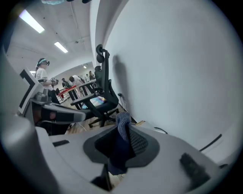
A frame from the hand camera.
Q1. quick q: the cloth at (122, 141) under 0.051 meters from the cam? Reply YES or NO.
A1. NO

Q2. Using depth, how far is the cloth at (122, 141) from point (166, 109) in m?
A2. about 0.340 meters

Q3. What is the depth value of point (99, 103) in m?
A3. about 0.683 meters

Q4. Are the camera and point (135, 47) separated by more than 0.8 meters? Reply YES or NO.
A4. NO

Q5. Check whether the distance from the camera to point (113, 132) is below 0.13 meters. Reply YES or NO.
A5. YES

